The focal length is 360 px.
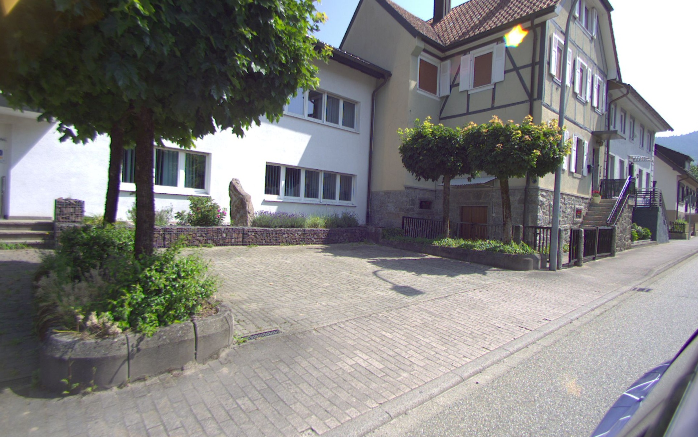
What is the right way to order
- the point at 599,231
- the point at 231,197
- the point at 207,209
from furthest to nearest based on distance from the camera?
1. the point at 599,231
2. the point at 231,197
3. the point at 207,209

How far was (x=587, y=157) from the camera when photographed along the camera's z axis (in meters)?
14.7

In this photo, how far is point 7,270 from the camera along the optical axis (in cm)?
544

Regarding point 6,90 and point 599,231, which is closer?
point 6,90

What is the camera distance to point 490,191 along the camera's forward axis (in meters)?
13.1

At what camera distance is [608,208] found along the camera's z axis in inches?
576

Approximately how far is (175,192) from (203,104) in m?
7.84

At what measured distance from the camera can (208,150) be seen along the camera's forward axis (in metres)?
10.6

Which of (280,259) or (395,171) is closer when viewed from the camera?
(280,259)

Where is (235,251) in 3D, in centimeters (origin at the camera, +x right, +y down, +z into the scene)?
(-277, 77, 879)

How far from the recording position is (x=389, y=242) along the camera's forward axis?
1213cm

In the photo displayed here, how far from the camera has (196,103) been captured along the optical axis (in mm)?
2973

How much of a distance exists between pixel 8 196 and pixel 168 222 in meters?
3.22

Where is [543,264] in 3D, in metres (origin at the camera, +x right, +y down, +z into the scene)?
(4.87, 1.11, 9.15)

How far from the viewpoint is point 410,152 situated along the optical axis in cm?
1051

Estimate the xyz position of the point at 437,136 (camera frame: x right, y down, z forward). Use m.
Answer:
(2.49, -2.22, 10.22)

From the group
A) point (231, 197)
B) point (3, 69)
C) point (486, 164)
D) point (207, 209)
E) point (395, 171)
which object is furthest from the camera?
point (395, 171)

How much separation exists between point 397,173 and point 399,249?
3889 millimetres

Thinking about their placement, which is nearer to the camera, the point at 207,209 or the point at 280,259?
the point at 280,259

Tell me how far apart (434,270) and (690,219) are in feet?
95.2

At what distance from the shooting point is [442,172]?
34.5 ft

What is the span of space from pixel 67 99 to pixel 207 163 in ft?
23.6

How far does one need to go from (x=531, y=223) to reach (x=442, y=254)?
3732 millimetres
